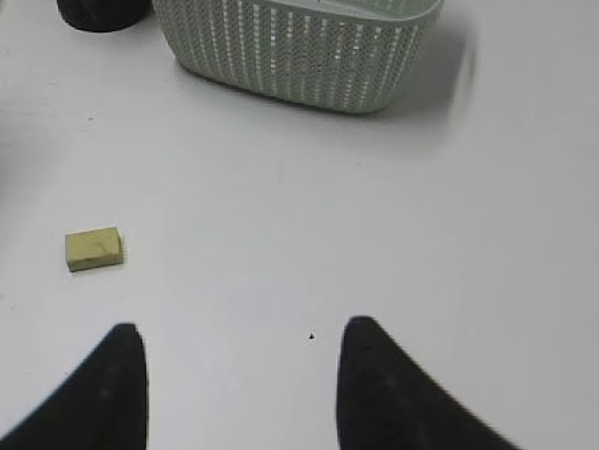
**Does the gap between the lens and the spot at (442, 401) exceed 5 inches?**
No

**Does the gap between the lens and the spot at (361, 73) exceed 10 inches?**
Yes

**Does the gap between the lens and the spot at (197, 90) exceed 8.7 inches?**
Yes

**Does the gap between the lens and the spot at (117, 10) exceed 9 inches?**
Yes

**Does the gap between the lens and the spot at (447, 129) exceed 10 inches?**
Yes

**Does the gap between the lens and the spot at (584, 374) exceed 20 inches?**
No

